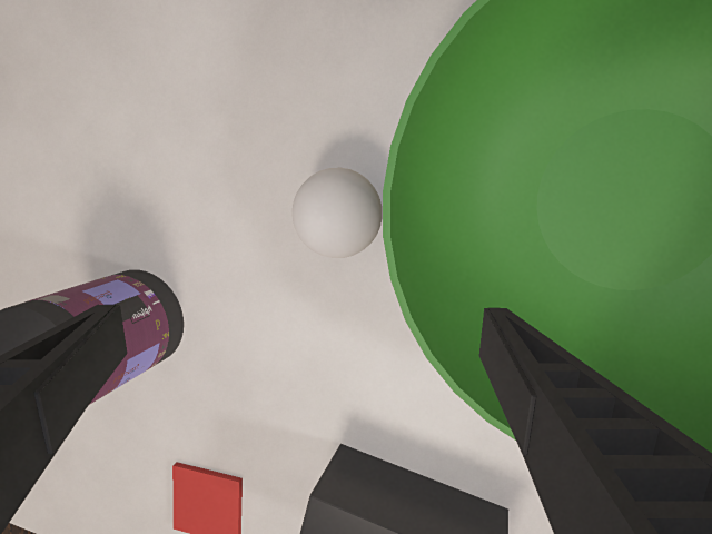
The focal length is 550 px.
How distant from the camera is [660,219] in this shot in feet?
0.79

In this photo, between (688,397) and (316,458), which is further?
(316,458)

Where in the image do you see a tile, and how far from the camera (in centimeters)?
(206, 501), 34.1 centimeters

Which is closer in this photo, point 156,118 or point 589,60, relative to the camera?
point 589,60

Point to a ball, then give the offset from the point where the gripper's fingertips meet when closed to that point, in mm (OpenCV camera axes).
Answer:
[337, 213], offset (4, -39, 110)

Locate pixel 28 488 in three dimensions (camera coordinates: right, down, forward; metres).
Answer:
(-0.055, 0.037, 0.093)

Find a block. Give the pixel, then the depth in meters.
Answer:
[393,502], 0.274 meters

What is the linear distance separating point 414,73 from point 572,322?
0.14 metres

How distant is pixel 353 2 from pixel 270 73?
53mm

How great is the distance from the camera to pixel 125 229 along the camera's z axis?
0.32 metres

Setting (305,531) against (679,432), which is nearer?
(679,432)

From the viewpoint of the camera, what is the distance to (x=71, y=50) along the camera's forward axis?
0.31 meters

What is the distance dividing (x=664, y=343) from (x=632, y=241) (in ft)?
0.15

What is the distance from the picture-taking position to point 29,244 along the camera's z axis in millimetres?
344

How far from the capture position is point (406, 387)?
294mm

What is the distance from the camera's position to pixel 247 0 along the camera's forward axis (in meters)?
0.28

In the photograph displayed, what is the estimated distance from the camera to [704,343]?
0.24 meters

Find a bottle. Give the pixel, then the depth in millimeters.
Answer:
(140, 313), 291 millimeters

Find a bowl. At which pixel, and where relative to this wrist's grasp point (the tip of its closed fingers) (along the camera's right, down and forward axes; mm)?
(563, 196), offset (106, -47, 119)

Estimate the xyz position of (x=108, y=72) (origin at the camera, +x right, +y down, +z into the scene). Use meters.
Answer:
(-0.137, -0.107, 0.305)

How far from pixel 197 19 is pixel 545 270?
21.5cm

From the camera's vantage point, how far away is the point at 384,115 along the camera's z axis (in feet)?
0.88
